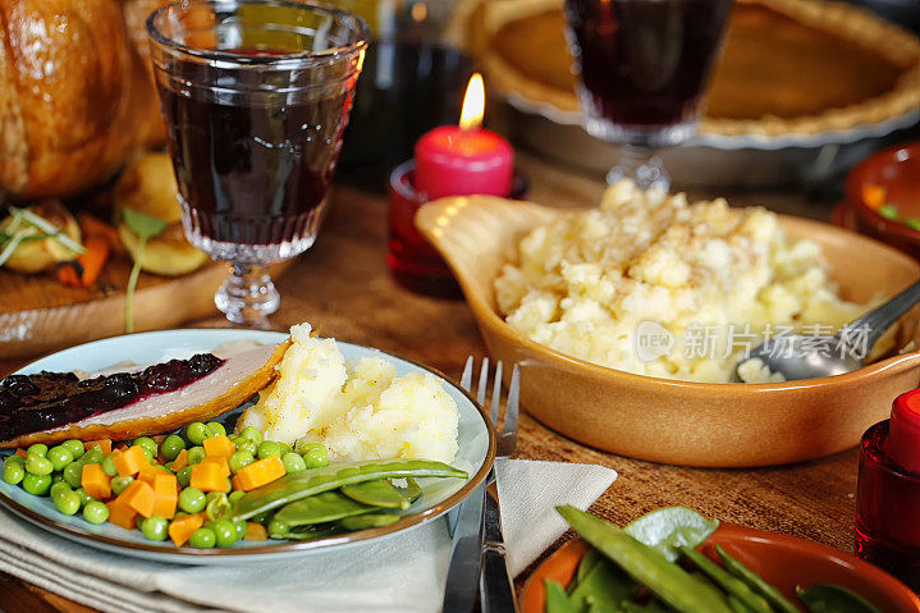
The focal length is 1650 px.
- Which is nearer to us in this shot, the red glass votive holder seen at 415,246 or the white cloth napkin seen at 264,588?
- the white cloth napkin
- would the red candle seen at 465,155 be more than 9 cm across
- no
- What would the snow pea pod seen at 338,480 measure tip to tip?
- 10.1 cm
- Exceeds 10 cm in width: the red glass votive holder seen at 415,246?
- no
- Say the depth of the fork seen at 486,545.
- 73.0 cm
